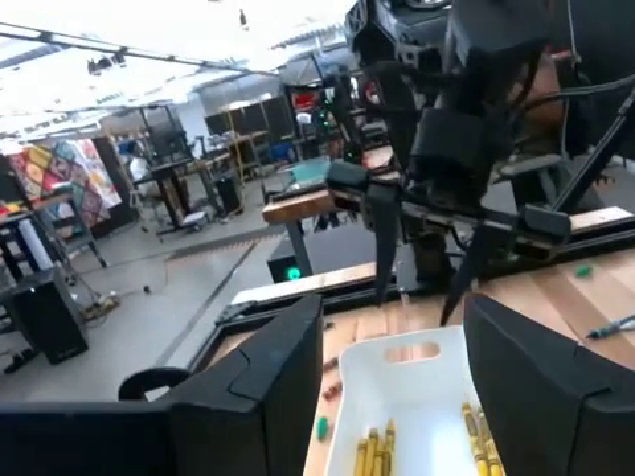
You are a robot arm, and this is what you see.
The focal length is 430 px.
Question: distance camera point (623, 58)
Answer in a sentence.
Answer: The picture puts point (623, 58) at a depth of 2.84 m.

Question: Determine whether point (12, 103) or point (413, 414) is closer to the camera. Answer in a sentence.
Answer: Of point (12, 103) and point (413, 414), the shallower in depth is point (413, 414).

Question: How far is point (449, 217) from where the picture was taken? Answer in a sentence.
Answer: The distance from the camera to point (449, 217) comes out to 0.32 m.

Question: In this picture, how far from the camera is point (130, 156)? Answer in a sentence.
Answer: The range from the camera to point (130, 156) is 5.72 m.

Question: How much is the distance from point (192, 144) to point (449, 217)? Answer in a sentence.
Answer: Between point (192, 144) and point (449, 217), the distance is 5.80 m.

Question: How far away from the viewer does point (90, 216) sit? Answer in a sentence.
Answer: Relative to the camera, point (90, 216) sits at a depth of 5.55 m.

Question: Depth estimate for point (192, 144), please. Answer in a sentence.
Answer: The scene depth at point (192, 144) is 5.73 m.

